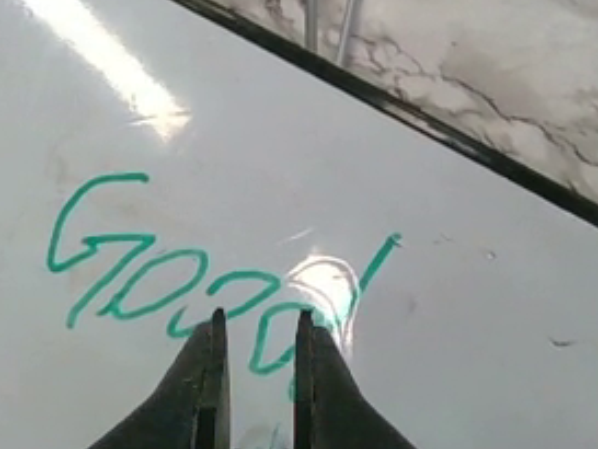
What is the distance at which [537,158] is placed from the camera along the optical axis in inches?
14.52

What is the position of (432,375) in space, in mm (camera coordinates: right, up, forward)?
(38, -43, 242)

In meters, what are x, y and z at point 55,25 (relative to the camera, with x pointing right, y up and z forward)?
(-0.079, 0.065, 0.280)

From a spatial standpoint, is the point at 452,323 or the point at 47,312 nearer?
the point at 452,323

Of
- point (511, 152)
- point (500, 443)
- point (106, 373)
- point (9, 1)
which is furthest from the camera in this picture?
point (511, 152)

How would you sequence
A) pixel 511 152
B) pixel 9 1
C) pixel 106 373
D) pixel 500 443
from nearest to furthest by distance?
pixel 500 443 → pixel 106 373 → pixel 9 1 → pixel 511 152

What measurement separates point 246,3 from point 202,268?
0.21m

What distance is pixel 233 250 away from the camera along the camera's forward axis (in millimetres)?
259

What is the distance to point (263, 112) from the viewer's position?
0.869ft

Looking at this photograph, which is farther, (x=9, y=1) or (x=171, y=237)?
(x=9, y=1)

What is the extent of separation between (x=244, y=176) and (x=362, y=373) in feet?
0.23

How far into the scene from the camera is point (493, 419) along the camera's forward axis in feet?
0.78

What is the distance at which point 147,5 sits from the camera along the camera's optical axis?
0.905 ft

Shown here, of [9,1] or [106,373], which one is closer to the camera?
[106,373]

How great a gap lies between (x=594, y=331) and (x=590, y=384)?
0.048 ft

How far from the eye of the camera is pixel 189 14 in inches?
10.77

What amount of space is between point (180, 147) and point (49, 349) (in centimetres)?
7.4

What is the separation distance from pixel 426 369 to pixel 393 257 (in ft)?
0.11

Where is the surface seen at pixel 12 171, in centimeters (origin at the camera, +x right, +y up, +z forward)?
(-9.2, 1.7, 27.6)

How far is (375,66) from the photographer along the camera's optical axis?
40.0 cm

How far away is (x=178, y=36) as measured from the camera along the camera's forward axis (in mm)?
273

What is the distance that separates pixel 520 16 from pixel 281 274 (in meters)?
0.21

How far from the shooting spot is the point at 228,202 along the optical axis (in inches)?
10.31
